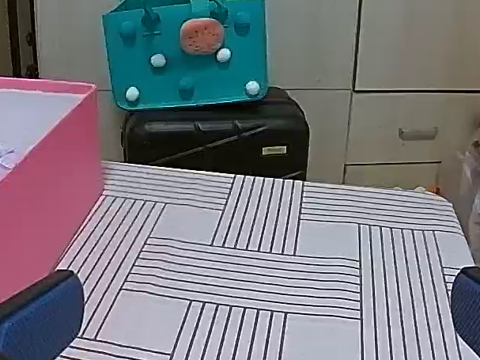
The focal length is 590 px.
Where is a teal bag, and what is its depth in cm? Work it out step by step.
Pixel: (180, 42)
Endpoints: (102, 18), (264, 6)
Apparent span = √((264 - 102)² + (18 - 6)²) = 162 px
Physical span ≈ 29.6 cm
Depth = focal length × physical span / apparent span = 590 × 29.6 / 162 = 107.8 cm
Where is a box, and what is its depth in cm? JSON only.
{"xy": [22, 224], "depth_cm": 38.4}
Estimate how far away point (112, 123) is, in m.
1.282
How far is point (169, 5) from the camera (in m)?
1.126
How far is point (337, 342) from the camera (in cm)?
39.0
